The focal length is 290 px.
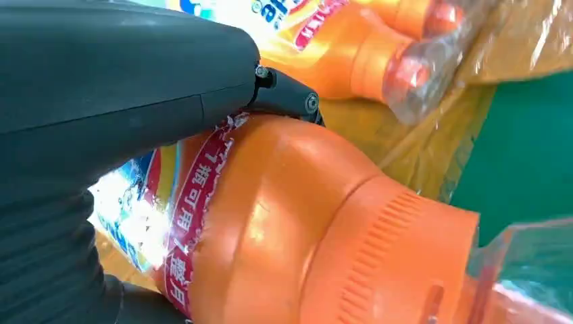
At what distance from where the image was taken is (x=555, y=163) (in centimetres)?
21.4

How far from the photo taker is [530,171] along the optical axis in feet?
0.698

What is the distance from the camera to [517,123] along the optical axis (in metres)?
0.241

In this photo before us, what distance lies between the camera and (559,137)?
0.745 ft

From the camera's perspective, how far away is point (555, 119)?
0.784ft

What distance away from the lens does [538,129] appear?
23.5cm

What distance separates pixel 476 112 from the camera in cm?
25.3

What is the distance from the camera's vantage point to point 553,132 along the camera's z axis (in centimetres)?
23.1
